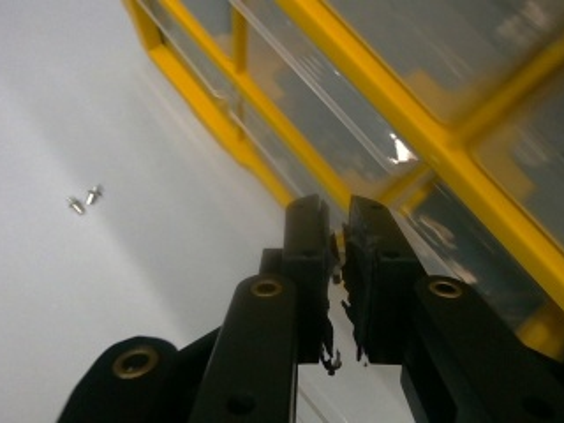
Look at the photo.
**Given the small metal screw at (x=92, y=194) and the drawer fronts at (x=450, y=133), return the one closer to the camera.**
the drawer fronts

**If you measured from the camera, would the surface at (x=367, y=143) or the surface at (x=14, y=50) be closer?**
the surface at (x=367, y=143)

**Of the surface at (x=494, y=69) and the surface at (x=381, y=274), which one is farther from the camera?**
the surface at (x=494, y=69)

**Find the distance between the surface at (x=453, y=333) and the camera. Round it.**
approx. 2 in

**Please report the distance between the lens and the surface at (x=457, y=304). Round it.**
approx. 3 in

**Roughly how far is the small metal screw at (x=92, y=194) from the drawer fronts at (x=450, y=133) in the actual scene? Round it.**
approx. 12 in

